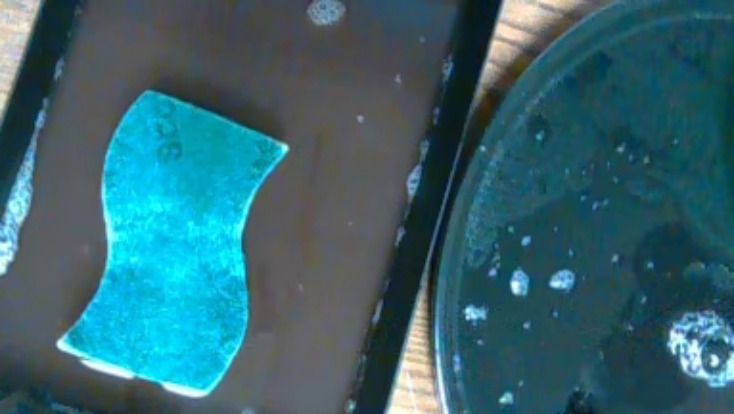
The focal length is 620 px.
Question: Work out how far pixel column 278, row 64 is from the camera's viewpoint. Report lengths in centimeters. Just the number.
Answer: 29.3

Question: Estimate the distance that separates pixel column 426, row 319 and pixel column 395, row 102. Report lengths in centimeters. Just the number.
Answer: 10.8

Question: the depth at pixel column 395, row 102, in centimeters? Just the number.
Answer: 30.9

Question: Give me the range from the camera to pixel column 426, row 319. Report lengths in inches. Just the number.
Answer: 12.4

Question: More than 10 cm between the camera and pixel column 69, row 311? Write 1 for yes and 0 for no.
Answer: 1

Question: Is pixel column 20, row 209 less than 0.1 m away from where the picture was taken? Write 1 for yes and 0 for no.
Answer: 0

